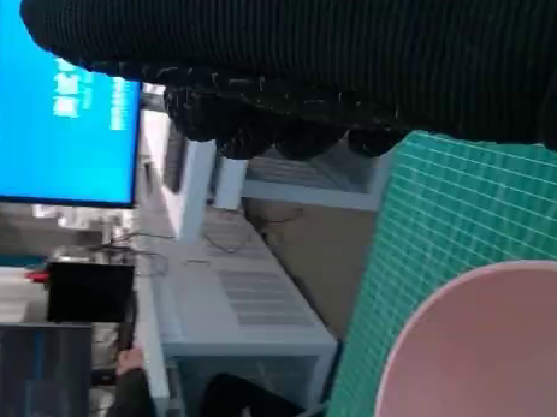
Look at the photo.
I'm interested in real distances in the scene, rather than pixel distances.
Query: Pixel x=514, y=374 and pixel x=398, y=388: distance?
Result: 5.0 cm
Query: Find which of pixel x=502, y=150 and pixel x=514, y=374 lies farther from the camera.
Result: Pixel x=502, y=150
Query: Camera distance of pixel x=514, y=268?
Result: 17.5 cm
Query: How much distance separates the camera from pixel x=538, y=391?
Result: 21.5 cm
Query: How far back from the lens is pixel x=473, y=343?
Result: 22.0 cm
